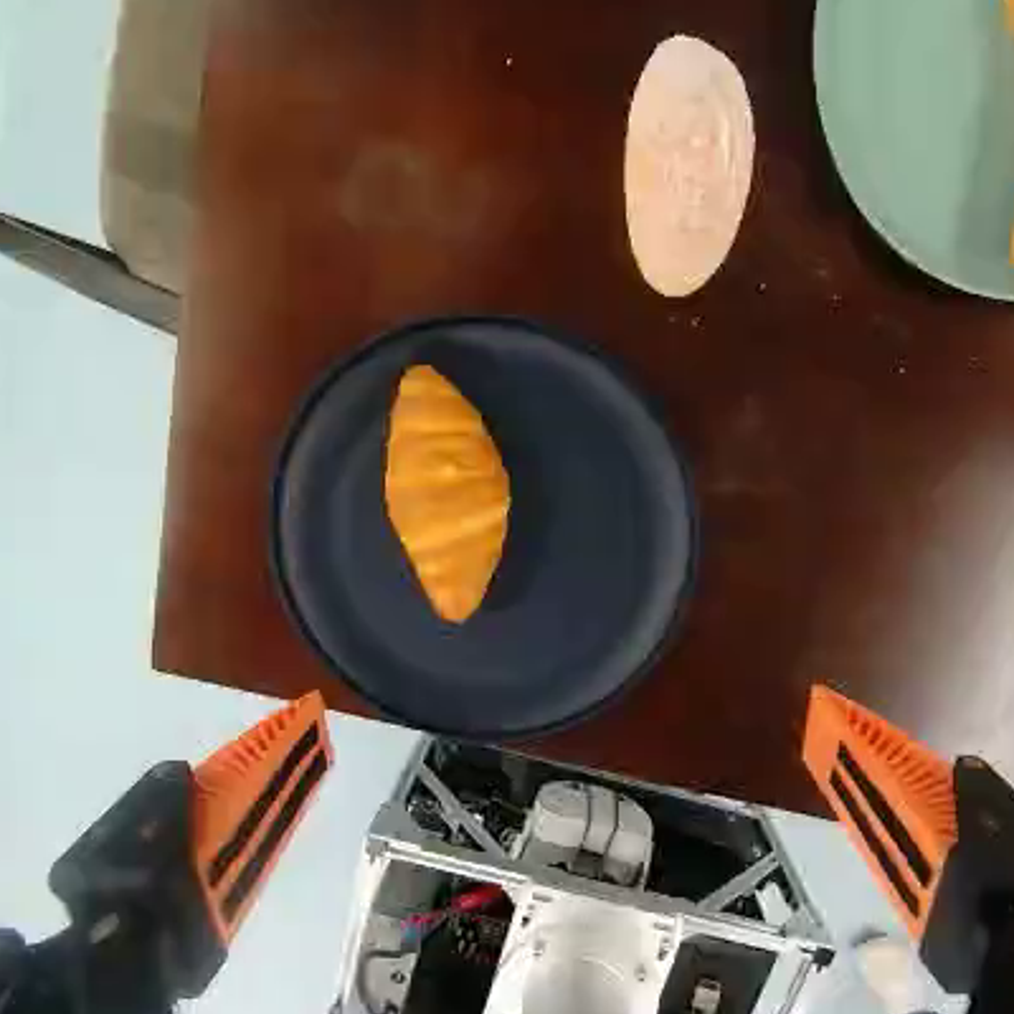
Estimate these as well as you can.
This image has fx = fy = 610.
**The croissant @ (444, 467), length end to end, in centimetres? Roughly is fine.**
It's 13 cm long.

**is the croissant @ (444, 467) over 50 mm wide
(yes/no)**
Yes.

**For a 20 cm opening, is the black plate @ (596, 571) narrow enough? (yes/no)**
No.

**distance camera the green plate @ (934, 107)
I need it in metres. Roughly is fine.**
That's 0.31 m.

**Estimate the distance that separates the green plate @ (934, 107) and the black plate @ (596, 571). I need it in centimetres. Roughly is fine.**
About 31 cm, straight-line.

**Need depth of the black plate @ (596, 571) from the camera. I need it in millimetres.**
Roughly 378 mm.

